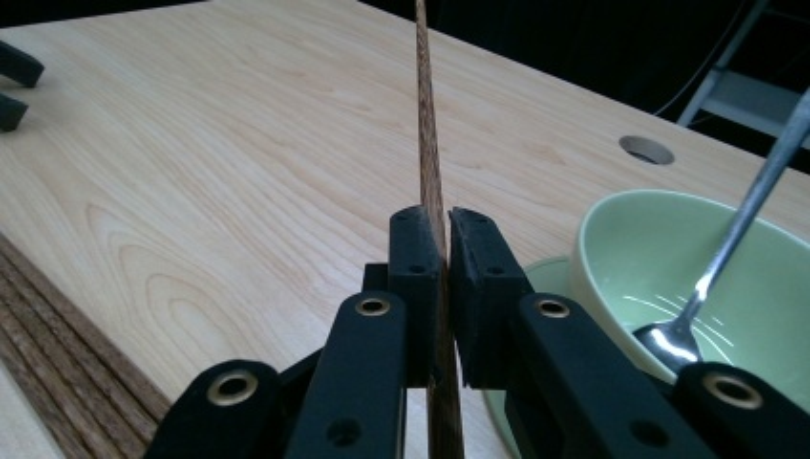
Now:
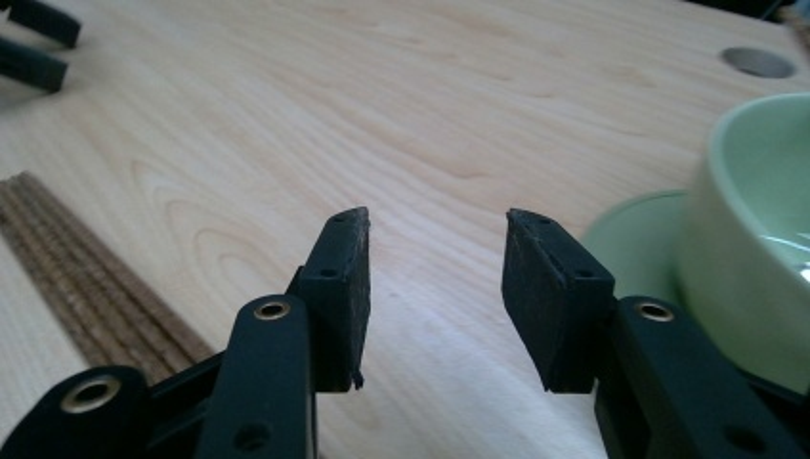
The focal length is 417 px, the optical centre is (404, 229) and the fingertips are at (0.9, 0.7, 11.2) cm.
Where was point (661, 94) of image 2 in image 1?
[570, 171]
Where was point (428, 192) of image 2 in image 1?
[367, 248]
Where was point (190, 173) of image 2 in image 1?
[145, 219]
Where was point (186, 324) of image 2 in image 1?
[133, 364]
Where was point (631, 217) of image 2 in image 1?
[536, 277]
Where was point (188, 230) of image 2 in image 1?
[140, 274]
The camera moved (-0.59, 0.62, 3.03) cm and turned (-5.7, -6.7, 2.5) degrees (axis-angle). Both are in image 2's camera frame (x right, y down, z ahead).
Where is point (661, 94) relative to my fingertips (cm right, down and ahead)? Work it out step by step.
In image 1: (570, 171)
Lens distortion: small, but the parallax is too slight for a reliable depth
Estimated depth: about 28.3 cm
Right of the camera: about 17.7 cm
Down from the camera: about -9.2 cm
Offset = (right, down, depth) - fingertips = (17.7, -9.2, 28.3) - (0.9, 0.7, 11.2) = (16.8, -9.9, 17.1) cm
Between the fingers? no
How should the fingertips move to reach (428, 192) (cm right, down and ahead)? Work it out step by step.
In image 1: (367, 248)
Lens distortion: small
Without the rotation = (367, 248) rotated by (5.7, 6.7, -2.5) degrees = (416, 207)
Shift in y = 207 - 192 = 15 px
Pixels from centre = 207 - 229 = -22 px
Depth = (focal length * move down - pixels from centre * move ahead) / shift = (417 * 0.62 - (-22) * 3.03) / 15 = (258.54 - (-66.66)) / 15 = 325.2 / 15 = 21.7 cm
Right of the camera = (x - centre x) * depth / focal length = (428 - 404) * 21.7 / 417 = 1.2 cm
Down from the camera = (y - centre y) * depth / focal length = (192 - 229) * 21.7 / 417 = -1.9 cm
Offset = (right, down, depth) - fingertips = (1.2, -1.9, 21.7) - (0.9, 0.7, 11.2) = (0.3, -2.6, 10.5) cm
Between the fingers? no
